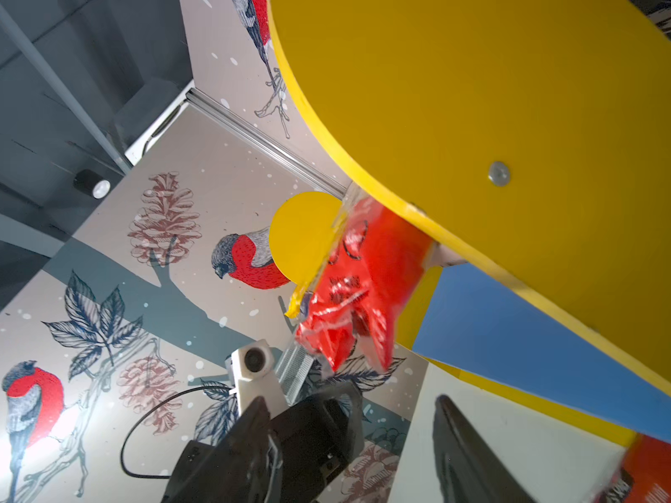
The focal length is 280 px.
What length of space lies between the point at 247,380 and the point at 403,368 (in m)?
0.656

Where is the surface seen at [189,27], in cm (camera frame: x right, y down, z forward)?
(-33.6, -48.6, 66.6)

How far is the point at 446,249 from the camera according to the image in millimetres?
129

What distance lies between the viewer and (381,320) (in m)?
0.118

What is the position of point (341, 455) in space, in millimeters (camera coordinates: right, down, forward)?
(6, 178, 267)

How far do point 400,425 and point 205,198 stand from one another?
80.3cm

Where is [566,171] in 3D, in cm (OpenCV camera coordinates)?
(11.3, -3.7, 13.1)

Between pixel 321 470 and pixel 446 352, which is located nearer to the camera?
pixel 321 470

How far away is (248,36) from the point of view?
611mm

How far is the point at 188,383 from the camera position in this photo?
2.274 ft

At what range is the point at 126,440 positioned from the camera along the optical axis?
638mm

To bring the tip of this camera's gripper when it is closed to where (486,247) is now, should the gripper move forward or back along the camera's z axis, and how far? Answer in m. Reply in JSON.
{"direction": "forward", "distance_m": 0.020}

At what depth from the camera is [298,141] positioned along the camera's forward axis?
80.8 centimetres

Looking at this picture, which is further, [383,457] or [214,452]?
[383,457]

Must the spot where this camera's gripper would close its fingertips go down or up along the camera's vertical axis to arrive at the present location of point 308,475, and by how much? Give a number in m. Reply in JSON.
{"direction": "down", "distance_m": 0.129}

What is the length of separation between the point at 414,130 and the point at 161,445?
81.4 centimetres

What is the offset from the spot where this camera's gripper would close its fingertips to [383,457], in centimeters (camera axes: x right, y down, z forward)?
(12.5, 46.8, 66.4)

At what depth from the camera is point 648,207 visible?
0.459 ft

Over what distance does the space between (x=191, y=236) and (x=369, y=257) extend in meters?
0.755

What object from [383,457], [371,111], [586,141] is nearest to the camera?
[371,111]

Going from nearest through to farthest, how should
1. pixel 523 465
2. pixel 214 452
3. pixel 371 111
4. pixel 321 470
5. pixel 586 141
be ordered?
pixel 214 452, pixel 371 111, pixel 586 141, pixel 321 470, pixel 523 465

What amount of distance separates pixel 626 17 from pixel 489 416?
579mm

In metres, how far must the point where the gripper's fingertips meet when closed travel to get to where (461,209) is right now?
0.084

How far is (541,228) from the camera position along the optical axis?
122 mm

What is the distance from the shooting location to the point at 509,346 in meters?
0.390

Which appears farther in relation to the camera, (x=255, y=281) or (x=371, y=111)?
(x=255, y=281)

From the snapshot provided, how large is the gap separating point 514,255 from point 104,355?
833mm
